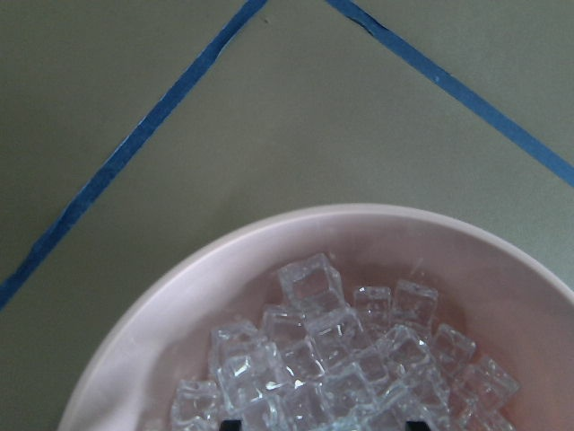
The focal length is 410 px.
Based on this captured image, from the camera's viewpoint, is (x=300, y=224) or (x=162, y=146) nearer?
(x=300, y=224)

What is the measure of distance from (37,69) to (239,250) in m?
0.186

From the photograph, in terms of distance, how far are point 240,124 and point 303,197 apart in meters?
0.056

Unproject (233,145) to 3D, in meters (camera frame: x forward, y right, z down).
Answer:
(0.242, -0.032, -0.040)

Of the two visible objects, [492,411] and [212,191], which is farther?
[212,191]

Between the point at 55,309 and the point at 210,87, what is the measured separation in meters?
0.153

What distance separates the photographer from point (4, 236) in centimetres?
23.3

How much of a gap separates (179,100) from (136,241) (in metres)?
0.086

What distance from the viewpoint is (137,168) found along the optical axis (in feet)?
0.785

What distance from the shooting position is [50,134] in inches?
9.42

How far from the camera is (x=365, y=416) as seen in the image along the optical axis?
0.181 metres

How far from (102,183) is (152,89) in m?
0.062

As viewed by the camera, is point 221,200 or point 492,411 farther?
point 221,200

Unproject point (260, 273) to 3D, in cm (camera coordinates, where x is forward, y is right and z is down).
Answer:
(19.5, -1.3, 2.8)

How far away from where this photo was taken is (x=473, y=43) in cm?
25.3

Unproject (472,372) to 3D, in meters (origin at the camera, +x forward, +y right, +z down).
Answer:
(0.195, 0.087, 0.074)

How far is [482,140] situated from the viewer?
0.811 ft

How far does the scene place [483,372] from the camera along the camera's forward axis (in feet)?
0.639

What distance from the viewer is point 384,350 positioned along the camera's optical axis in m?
0.194

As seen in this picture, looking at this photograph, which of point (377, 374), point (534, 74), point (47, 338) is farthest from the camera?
point (534, 74)

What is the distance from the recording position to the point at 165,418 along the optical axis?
0.612 ft

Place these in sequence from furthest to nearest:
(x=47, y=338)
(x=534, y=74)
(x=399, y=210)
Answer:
(x=534, y=74) → (x=47, y=338) → (x=399, y=210)

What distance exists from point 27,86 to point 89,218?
3.41 inches
